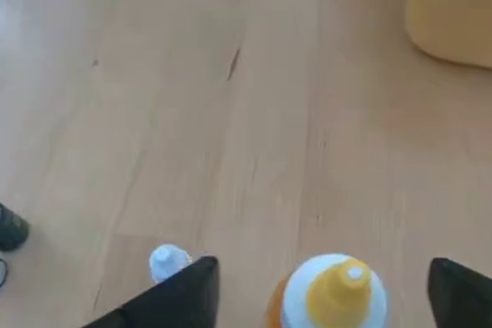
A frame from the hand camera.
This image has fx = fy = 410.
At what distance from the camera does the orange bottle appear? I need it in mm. 96 millimeters
